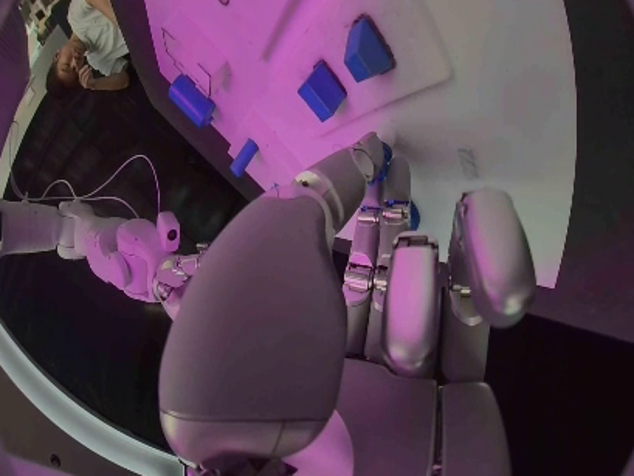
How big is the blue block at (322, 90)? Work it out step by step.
Physical size: about 2.1 cm
Edges: (310, 75), (337, 109)
Size in pixels = sqrt((337 - 310)^2 + (109 - 75)^2) = 43 px
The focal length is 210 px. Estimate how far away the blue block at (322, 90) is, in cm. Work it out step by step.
Distance from the camera = focal length * physical size / size in pixels = 210 * 2.1 / 43 = 10.3 cm
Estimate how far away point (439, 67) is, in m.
0.072
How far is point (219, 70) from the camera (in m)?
0.155
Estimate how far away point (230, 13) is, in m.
0.103
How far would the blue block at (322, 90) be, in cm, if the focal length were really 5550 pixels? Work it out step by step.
Distance from the camera = focal length * physical size / size in pixels = 5550 * 2.1 / 43 = 271.0 cm
